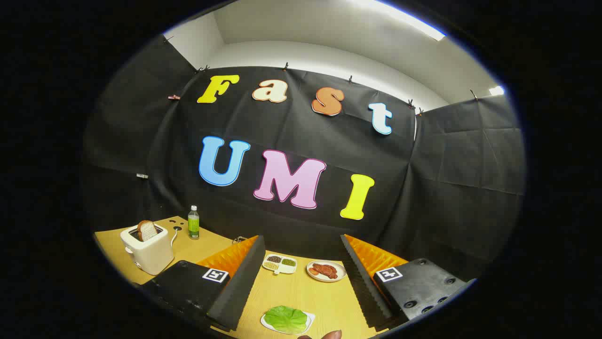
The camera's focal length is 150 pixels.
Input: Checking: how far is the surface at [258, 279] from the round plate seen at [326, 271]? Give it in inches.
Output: approx. 12.0 inches
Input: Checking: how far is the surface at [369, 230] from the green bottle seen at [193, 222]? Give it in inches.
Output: approx. 39.6 inches
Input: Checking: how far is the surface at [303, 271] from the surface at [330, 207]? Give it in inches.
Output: approx. 16.8 inches
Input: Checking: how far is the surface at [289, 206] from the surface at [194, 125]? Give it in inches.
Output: approx. 35.0 inches
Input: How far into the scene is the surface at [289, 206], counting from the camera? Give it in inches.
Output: approx. 32.2 inches
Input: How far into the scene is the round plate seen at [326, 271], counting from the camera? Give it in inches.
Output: approx. 22.3 inches
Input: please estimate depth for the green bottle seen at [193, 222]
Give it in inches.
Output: approx. 23.1 inches
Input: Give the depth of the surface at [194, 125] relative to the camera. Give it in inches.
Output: approx. 31.3 inches
